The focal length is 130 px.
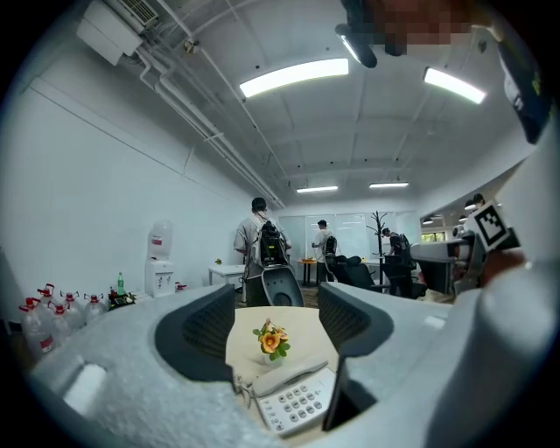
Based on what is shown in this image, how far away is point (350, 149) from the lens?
10.237 feet

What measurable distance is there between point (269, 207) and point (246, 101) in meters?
3.50

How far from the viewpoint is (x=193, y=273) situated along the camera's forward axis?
189.1 centimetres

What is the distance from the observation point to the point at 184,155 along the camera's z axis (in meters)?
1.73

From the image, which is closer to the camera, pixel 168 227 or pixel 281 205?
pixel 168 227

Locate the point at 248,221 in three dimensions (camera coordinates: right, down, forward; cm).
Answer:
(-32.2, 0.4, 134.7)

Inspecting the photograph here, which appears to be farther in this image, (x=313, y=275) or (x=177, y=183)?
(x=313, y=275)

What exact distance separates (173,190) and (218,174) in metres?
1.08

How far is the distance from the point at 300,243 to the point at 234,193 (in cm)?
298.3

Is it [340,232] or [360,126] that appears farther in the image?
[340,232]

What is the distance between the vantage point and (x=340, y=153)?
11.081 ft

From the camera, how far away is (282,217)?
526.1 cm

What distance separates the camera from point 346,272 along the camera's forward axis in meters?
1.58

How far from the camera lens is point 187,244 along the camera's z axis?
72.52 inches

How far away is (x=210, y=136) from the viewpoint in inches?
67.20

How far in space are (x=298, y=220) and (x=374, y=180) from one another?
3.30 meters

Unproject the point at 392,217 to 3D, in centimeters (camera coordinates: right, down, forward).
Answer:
(401.6, -14.1, 389.3)

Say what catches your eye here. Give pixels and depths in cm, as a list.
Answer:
- backpack [262,248]: 119.0 cm
